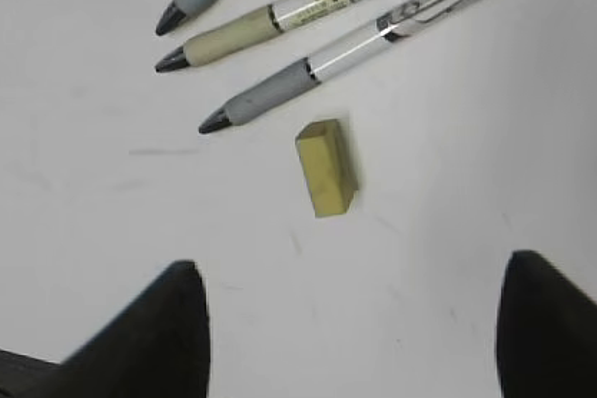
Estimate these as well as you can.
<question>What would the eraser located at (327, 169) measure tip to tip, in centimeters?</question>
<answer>4</answer>
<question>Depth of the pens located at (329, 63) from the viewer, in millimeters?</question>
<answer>259</answer>
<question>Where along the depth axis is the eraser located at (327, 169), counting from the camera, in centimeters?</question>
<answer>26</answer>
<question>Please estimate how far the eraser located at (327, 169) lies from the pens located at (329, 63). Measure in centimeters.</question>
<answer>4</answer>
